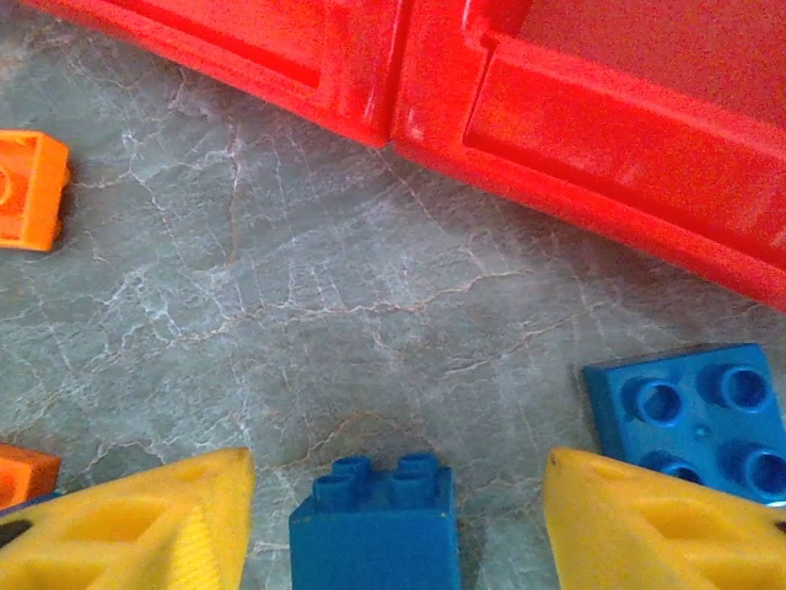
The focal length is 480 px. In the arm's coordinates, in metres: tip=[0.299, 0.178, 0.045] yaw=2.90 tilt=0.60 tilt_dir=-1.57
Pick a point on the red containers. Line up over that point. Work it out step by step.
Red containers: at (577, 111)
Going straight down, the gripper lands at: (404, 465)
Error right in the image: about 0.034 m
Error up in the image: about 0.064 m
Image right, in the arm's axes = (cos(yaw), sin(yaw)) = (cos(2.90), sin(2.90)) = (-0.971, 0.239)
Image up, in the arm's axes = (-sin(yaw), cos(yaw)) = (-0.239, -0.971)
Move = error right * image right + error up * image up = 0.034 * (-0.971, 0.239) + 0.064 * (-0.239, -0.971) = (-0.048, -0.054) m
Goal = tip + move = (0.299, 0.178) + (-0.048, -0.054) = (0.251, 0.124) m
Length of the move = sqrt((-0.048)^2 + (-0.054)^2) = 0.072 m
Lined up already (within 0.02 m)? 0.072 >= 0.02, so no
